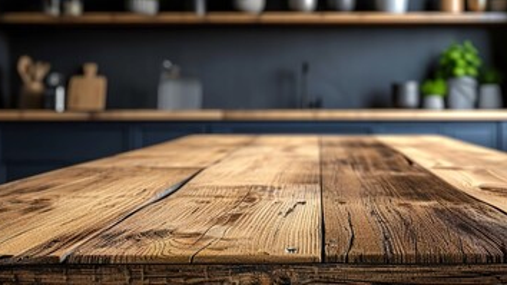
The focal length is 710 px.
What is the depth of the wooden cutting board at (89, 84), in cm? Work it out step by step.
Edges: (86, 62), (86, 111)
Actual size ~ 27.1 cm
Size in pixels = 111 - 62 = 49 px
Distance = focal length * actual size / size in pixels = 710 * 27.1 / 49 = 392.7 cm
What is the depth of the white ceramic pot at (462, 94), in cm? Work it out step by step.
Edges: (462, 76), (462, 109)
Actual size ~ 17.6 cm
Size in pixels = 109 - 76 = 33 px
Distance = focal length * actual size / size in pixels = 710 * 17.6 / 33 = 378.7 cm
